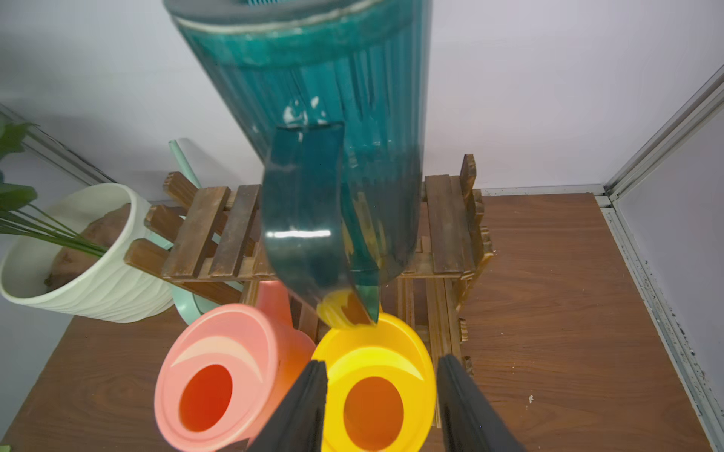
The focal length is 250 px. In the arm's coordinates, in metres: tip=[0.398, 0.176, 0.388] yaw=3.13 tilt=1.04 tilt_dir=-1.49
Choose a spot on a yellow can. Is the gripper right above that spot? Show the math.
Yellow can: at (380, 374)
Going straight down, the gripper lands at: (399, 385)
Gap right in the picture: about -0.013 m
Gap up in the picture: about 0.007 m
Picture right, in the arm's axes = (cos(yaw), sin(yaw)) = (cos(3.13), sin(3.13)) = (-1.000, 0.012)
Picture up, in the arm's axes = (-sin(yaw), cos(yaw)) = (-0.012, -1.000)
Move = gap right * picture right + gap up * picture up = -0.013 * (-1.000, 0.012) + 0.007 * (-0.012, -1.000) = (0.013, -0.007) m
Target = tip + move = (0.398, 0.176) + (0.013, -0.007) = (0.411, 0.169) m
Distance to move = sqrt(0.013^2 + (-0.007)^2) = 0.015 m
Lined up (within 0.02 m)? 0.015 < 0.02, so yes
